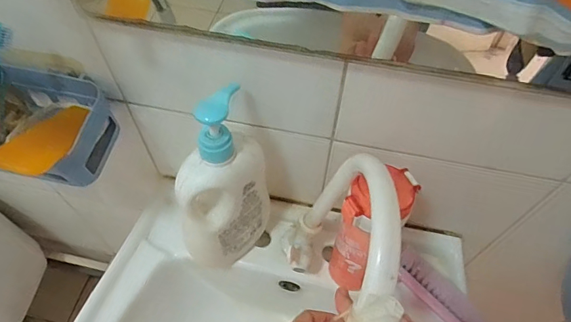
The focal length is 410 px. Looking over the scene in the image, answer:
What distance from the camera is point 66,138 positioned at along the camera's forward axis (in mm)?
405

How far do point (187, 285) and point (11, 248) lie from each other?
0.548 metres

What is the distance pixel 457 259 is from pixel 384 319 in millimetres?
347

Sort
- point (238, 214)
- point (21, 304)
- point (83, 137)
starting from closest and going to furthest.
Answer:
point (83, 137)
point (238, 214)
point (21, 304)

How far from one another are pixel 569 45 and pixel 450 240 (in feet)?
1.214

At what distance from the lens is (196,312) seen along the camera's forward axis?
577 mm

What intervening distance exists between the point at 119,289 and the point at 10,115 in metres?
0.259

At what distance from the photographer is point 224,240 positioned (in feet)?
1.617

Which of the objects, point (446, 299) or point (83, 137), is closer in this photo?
point (83, 137)

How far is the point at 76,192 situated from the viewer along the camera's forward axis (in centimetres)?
101.7

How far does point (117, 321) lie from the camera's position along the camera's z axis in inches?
20.63

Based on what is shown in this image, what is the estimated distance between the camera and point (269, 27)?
0.819 m

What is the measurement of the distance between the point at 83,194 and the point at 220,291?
1.986ft

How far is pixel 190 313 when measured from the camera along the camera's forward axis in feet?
1.882

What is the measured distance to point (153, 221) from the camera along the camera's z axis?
0.596 m

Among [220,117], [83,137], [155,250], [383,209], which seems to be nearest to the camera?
[383,209]

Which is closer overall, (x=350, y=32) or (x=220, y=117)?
(x=220, y=117)

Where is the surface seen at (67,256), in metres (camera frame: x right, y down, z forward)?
(-0.566, 0.248, 1.067)

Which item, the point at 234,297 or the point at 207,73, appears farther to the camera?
the point at 234,297

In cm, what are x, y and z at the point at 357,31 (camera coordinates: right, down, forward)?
(10.1, -18.2, 57.8)

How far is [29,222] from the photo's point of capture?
100.4 cm

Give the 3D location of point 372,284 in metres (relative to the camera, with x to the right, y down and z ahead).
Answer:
(0.059, 0.084, 0.279)
